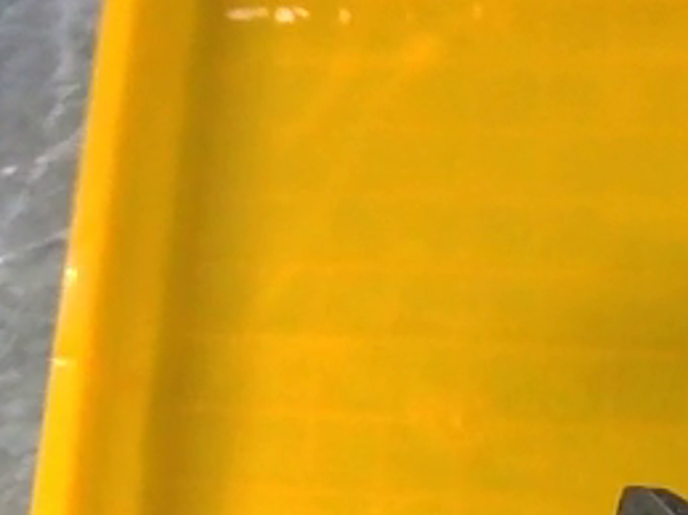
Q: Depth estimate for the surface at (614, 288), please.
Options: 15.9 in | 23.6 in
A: 15.9 in
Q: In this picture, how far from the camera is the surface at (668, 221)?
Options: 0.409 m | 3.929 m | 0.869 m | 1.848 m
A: 0.409 m
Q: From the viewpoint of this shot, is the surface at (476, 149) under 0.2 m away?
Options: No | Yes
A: No
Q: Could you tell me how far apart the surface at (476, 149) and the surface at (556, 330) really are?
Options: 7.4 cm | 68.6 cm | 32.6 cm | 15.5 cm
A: 7.4 cm
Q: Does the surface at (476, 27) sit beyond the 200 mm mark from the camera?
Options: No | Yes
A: Yes
